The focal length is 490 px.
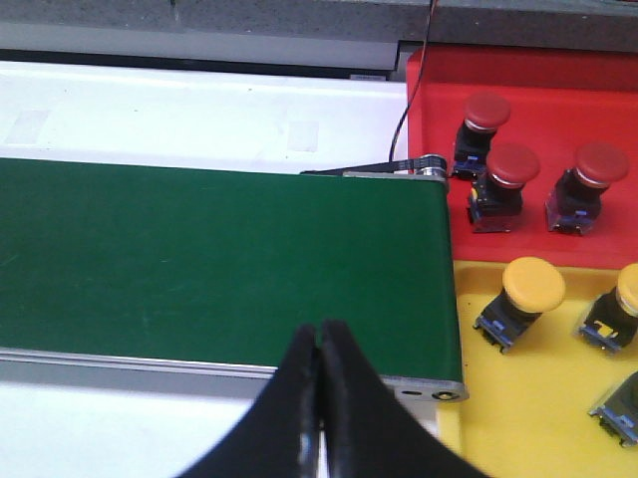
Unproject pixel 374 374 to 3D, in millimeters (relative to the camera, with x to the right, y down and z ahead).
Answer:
(10, 26, 87)

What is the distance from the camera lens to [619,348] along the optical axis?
339 mm

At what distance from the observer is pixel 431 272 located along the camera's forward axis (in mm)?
324

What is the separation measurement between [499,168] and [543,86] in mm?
210

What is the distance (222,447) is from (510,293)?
275 millimetres

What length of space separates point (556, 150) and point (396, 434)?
18.32 inches

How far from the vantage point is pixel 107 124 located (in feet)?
1.64

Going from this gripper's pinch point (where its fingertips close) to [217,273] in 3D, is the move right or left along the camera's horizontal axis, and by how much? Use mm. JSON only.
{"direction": "left", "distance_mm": 68}

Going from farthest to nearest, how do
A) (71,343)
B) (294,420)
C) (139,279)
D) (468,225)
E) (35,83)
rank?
(35,83), (468,225), (139,279), (71,343), (294,420)

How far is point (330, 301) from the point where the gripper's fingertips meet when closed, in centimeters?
19.9

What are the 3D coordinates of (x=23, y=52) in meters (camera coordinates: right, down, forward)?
(-0.328, -0.197, 0.556)

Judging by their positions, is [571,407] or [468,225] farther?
[468,225]

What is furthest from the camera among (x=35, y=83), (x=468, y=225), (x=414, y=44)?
(x=35, y=83)

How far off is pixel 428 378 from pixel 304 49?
0.36 m

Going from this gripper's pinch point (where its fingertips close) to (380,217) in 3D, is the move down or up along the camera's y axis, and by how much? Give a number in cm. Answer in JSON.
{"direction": "up", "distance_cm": 3.9}

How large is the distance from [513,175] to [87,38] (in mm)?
455

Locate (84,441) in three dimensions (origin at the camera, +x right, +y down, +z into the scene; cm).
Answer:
(-15.6, 14.4, 33.4)

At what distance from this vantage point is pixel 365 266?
0.33 meters

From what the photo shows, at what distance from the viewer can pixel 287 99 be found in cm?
51.8

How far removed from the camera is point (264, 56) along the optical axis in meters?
0.53

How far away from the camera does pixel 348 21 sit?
1.532 ft

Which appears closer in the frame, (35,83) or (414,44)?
(414,44)

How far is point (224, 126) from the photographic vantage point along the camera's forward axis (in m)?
0.50

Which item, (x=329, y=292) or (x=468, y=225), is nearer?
(x=329, y=292)

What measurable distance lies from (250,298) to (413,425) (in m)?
0.25

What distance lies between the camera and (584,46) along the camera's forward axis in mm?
467

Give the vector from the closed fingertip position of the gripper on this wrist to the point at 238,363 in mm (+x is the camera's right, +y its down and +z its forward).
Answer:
(-49, 49, 176)
